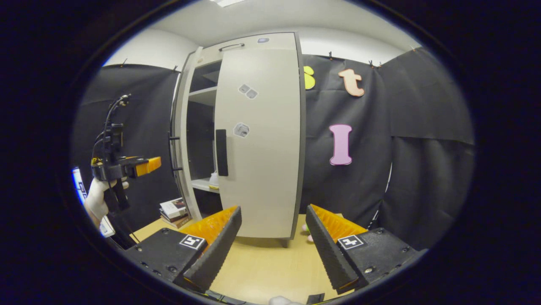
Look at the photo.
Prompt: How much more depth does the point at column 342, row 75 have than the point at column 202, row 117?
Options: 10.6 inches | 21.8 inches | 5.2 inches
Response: 5.2 inches

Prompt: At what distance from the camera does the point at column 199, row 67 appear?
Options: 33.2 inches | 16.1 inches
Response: 16.1 inches

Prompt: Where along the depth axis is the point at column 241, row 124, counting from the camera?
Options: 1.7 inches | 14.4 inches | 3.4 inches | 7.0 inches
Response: 14.4 inches

